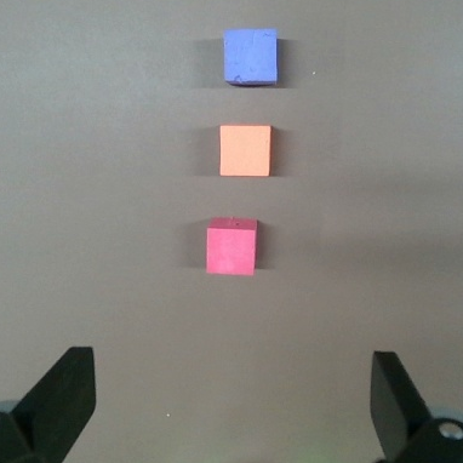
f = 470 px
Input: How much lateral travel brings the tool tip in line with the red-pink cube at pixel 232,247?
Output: Left by 3 centimetres.
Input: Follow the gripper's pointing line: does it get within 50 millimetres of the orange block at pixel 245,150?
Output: No.
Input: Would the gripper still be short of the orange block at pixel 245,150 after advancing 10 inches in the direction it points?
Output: Yes.
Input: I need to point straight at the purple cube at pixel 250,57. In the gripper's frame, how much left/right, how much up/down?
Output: Left by 1 centimetre; up by 19 centimetres.
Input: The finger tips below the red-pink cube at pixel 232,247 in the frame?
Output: Yes.
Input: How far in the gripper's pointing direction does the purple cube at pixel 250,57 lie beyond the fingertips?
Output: 40 centimetres.
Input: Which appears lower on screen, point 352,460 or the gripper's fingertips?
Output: Point 352,460 is lower in the image.
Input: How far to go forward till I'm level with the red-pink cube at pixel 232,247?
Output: 42 centimetres.
